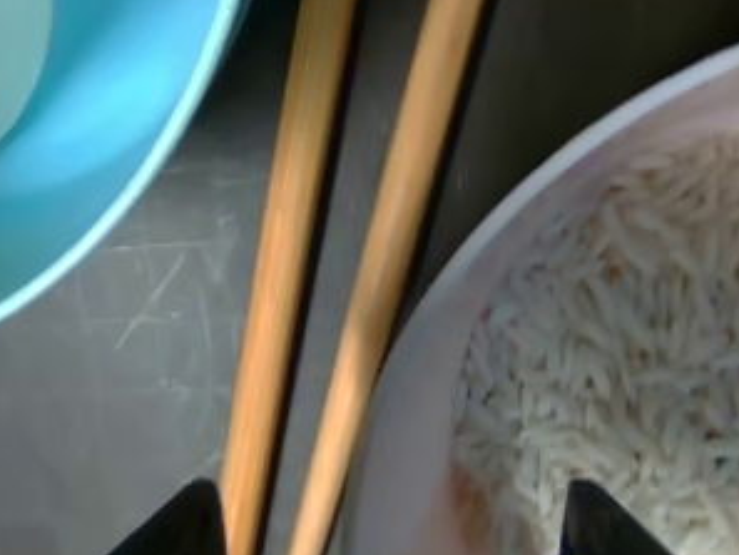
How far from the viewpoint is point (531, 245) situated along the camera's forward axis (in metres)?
0.113

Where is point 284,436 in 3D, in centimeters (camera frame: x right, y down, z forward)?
(-1.4, 2.7, 14.0)

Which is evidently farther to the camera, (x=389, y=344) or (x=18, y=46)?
(x=389, y=344)

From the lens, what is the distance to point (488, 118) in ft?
0.399

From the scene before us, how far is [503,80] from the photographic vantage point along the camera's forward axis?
12.0cm

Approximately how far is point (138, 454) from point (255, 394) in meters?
0.027

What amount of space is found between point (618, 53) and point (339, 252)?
52 millimetres

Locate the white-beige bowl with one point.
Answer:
[451, 409]

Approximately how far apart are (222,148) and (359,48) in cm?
2.7

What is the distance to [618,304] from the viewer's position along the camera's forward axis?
116mm

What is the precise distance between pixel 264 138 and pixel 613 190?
0.053 meters

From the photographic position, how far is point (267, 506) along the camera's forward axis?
0.144 m

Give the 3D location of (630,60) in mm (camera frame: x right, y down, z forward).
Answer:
(38, -32, 117)

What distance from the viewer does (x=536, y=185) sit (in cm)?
11.5

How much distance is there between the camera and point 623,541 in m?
0.076

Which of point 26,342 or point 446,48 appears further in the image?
point 26,342

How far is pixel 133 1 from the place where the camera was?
4.81 inches
